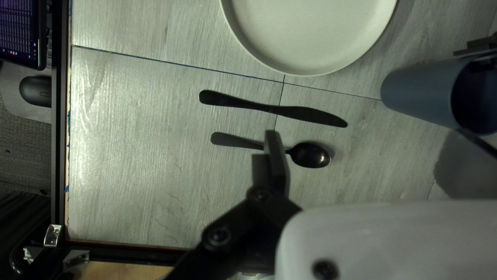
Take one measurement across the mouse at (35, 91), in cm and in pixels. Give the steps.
Real size ≈ 8.7 cm
Opposite edges: (35, 76), (35, 105)
Size in pixels = 105 - 76 = 29 px
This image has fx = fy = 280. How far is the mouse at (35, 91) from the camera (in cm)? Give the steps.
Distance from the camera = focal length · real size / size in pixels = 280 · 8.7 / 29 = 84.0 cm
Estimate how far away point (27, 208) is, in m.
1.159
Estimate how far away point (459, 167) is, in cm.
13.4
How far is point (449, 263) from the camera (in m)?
0.067
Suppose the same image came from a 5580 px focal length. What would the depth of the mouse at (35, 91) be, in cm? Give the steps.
Distance from the camera = focal length · real size / size in pixels = 5580 · 8.7 / 29 = 1674.0 cm
